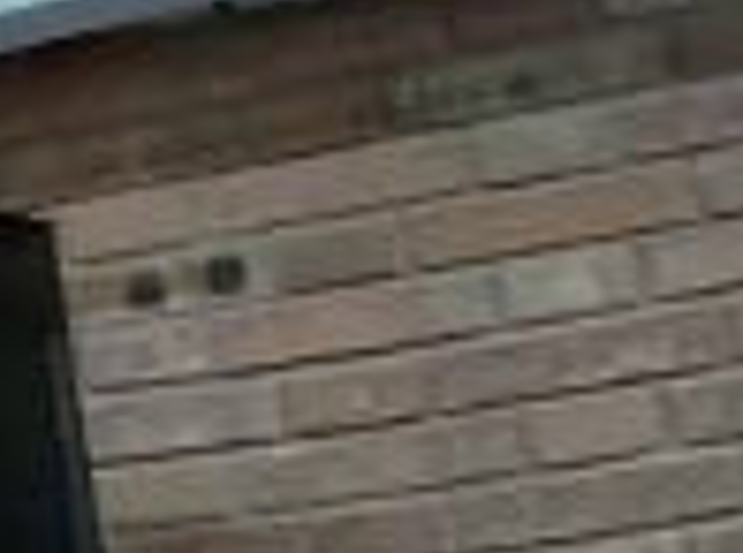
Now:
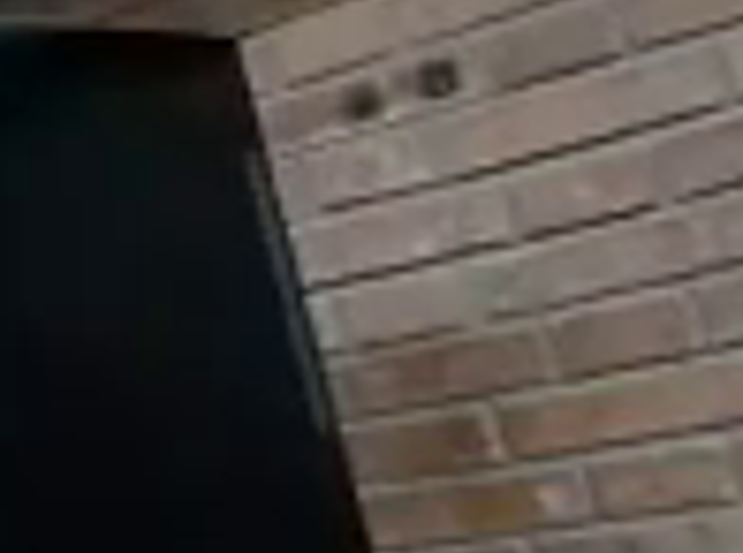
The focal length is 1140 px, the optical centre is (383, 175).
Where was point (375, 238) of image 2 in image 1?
[146, 423]
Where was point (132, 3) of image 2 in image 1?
out of view
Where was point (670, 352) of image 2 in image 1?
out of view
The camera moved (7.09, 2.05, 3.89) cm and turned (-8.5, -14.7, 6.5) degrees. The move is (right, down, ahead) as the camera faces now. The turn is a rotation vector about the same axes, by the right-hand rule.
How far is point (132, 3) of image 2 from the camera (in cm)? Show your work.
Match in image 1: out of view, so can't triangulate
Depth by eye ≈ 105.7 cm
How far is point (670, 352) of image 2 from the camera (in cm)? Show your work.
Match in image 1: out of view, so can't triangulate
Depth by eye ≈ 86.6 cm
